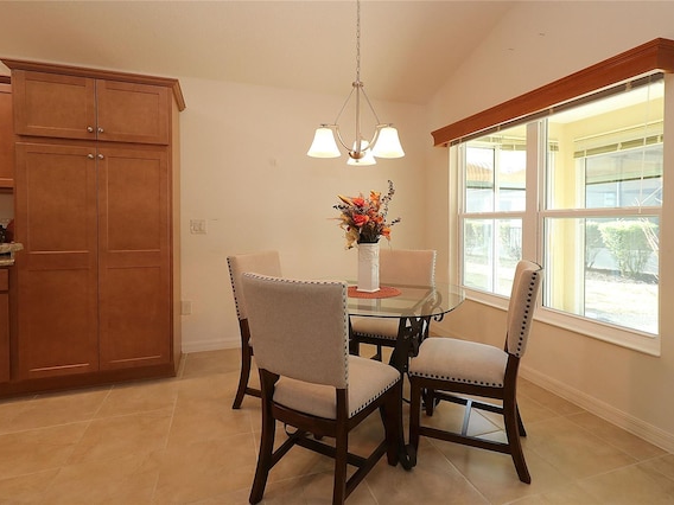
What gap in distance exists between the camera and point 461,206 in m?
3.72

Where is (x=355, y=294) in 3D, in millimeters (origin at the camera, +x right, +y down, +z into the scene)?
(109, 243, 2230)

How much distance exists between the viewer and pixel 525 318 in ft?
5.55

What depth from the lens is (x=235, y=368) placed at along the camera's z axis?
3126 mm

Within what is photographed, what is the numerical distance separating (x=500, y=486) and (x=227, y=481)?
3.96 feet

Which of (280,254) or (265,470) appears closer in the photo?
(265,470)

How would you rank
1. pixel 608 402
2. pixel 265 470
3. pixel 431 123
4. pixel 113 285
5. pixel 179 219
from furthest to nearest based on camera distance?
pixel 431 123 > pixel 179 219 > pixel 113 285 > pixel 608 402 > pixel 265 470

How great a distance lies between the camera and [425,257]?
2842 millimetres

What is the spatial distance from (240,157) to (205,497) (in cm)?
269

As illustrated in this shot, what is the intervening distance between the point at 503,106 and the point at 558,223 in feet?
3.15

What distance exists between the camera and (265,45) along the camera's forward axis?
3.10 meters

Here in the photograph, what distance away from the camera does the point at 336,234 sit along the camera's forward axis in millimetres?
3840

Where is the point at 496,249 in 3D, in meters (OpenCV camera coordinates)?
(1.40, -0.03, 3.33)

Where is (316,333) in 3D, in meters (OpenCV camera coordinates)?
(-0.07, 0.29, 1.38)

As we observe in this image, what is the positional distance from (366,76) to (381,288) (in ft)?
7.05

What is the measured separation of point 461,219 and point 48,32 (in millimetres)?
3595

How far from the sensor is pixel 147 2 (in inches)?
105

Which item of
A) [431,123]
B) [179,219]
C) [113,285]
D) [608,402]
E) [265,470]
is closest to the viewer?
[265,470]

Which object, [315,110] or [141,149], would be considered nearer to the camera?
[141,149]

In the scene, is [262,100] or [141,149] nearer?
[141,149]

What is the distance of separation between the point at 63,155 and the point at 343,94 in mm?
2346

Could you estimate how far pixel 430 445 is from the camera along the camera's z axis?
2002 millimetres

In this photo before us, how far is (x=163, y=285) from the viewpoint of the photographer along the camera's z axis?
2837 mm
